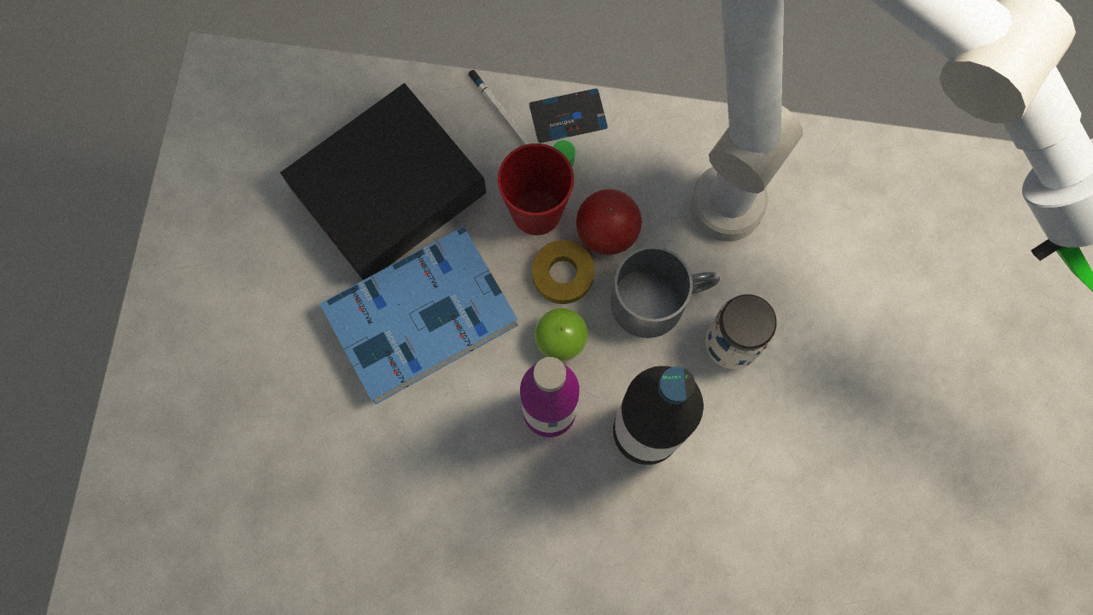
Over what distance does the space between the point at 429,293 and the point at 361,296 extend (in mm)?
76

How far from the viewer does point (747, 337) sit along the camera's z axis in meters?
1.153

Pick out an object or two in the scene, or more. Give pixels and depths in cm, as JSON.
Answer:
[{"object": "cup", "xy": [535, 186], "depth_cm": 129.4}, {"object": "bottle", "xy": [549, 397], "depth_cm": 105.9}]

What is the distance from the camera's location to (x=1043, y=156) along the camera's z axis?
2.721 ft

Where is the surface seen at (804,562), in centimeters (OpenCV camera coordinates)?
(28.1, 27.7, 120.3)

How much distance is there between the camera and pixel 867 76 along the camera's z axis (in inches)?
84.08

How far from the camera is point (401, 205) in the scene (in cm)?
124.8

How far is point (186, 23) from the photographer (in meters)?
2.164

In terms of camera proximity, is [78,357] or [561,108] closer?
[561,108]

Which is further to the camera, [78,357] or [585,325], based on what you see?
[78,357]

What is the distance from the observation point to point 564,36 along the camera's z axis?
2.157 m

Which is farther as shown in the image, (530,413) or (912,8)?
(530,413)

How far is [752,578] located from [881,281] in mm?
372

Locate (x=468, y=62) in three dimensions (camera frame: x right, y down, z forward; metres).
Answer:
(-0.152, -0.474, 2.143)

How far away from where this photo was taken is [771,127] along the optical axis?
1.046 m

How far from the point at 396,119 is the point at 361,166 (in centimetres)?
6.9

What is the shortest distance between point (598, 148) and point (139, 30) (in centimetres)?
125.1

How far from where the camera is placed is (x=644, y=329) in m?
1.222
